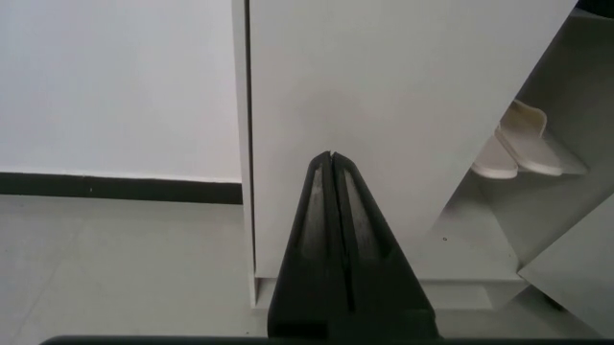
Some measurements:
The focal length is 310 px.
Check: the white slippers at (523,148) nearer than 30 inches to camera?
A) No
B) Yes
B
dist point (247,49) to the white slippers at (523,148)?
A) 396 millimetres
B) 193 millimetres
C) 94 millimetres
A
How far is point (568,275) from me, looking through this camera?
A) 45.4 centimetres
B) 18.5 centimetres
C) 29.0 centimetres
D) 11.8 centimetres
A
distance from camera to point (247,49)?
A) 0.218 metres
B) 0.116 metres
A
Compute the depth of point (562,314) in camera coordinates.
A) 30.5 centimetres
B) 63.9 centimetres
B
